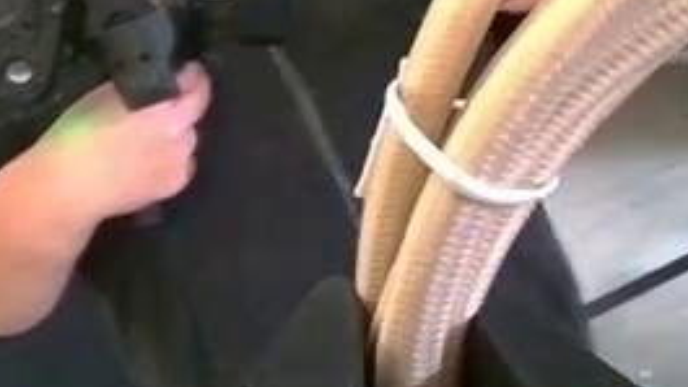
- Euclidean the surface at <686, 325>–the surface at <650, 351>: 12.2 cm
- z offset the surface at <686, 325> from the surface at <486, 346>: 207.5 cm
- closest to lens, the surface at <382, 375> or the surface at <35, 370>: The surface at <382, 375>
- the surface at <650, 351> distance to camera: 213.7 cm
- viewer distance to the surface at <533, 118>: 8.2 cm
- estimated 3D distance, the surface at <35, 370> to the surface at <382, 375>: 258.9 cm
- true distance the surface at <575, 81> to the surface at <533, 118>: 0.5 cm
